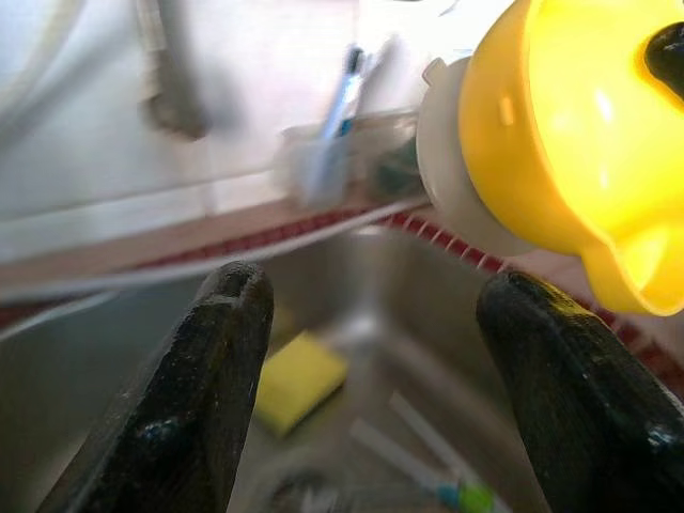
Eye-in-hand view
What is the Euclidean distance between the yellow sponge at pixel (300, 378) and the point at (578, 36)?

My estimate is 359 mm.

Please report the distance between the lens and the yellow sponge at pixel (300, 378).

It's about 429 mm away.

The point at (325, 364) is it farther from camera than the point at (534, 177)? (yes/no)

yes

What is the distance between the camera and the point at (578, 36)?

About 176 mm.

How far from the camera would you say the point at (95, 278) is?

Its depth is about 340 mm.

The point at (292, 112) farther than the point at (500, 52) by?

I'd say 324 mm.

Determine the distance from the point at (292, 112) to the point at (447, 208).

319 mm or so.

